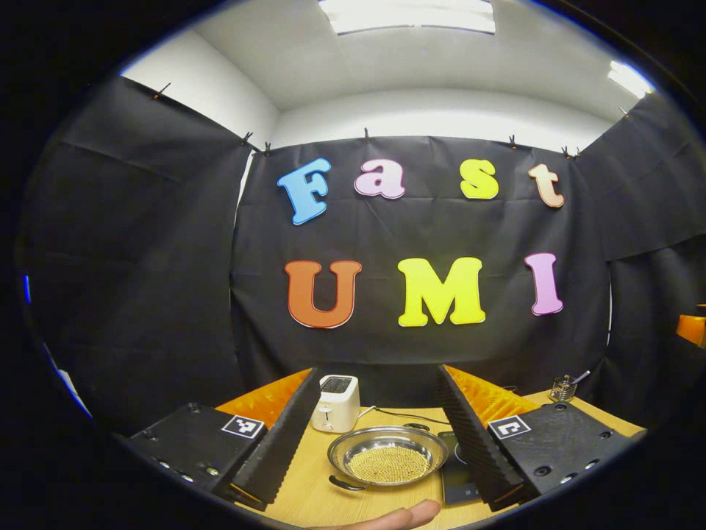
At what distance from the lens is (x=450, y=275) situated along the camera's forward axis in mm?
825

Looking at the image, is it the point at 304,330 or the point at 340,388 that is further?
the point at 304,330

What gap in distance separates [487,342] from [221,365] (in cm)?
103.8

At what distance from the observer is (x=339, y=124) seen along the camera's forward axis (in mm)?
1177

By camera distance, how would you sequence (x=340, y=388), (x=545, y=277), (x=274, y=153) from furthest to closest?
1. (x=274, y=153)
2. (x=545, y=277)
3. (x=340, y=388)

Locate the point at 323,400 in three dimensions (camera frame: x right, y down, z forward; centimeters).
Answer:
(-8.8, 38.3, 49.8)

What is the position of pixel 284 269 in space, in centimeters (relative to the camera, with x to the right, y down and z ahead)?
(-28.1, 2.1, 94.1)

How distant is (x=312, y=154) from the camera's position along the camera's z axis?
105.4 centimetres

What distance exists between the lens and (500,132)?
960mm

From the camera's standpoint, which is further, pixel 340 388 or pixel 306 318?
pixel 306 318

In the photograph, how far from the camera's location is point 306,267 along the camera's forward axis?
91.9cm

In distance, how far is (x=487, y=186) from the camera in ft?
2.832

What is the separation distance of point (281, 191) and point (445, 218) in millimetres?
754

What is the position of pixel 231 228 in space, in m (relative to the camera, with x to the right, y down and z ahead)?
(-0.545, -0.182, 0.937)

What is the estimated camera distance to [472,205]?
0.857 m

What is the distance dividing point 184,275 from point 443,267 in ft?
3.184

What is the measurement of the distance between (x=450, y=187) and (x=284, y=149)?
870 millimetres

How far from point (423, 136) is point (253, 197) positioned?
896 millimetres

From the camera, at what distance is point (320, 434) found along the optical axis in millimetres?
485

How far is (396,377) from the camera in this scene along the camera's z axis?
2.539 ft

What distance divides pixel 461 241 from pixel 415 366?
57.4 centimetres

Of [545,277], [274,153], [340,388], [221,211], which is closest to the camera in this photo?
[340,388]
